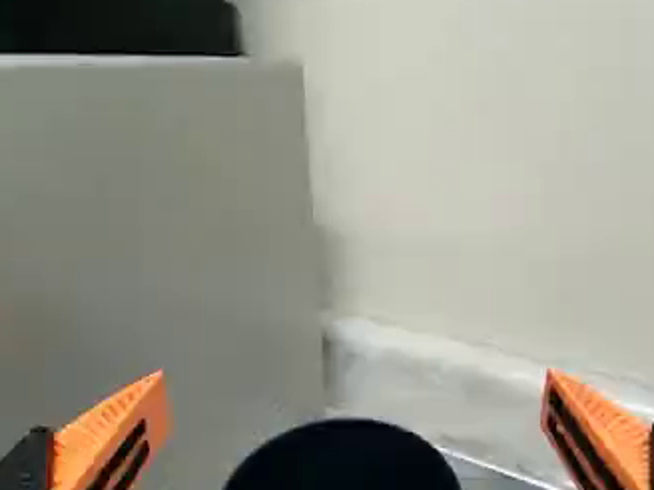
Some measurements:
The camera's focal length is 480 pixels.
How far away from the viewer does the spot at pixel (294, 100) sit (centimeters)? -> 32.6 centimeters
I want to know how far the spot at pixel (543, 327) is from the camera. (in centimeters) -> 35.5 centimeters
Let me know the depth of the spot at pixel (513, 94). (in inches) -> 12.8 inches
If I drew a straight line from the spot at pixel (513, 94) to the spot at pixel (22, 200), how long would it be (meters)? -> 0.292 meters
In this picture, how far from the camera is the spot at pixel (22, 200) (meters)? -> 0.198 meters
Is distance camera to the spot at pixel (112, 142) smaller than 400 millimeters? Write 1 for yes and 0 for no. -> 1
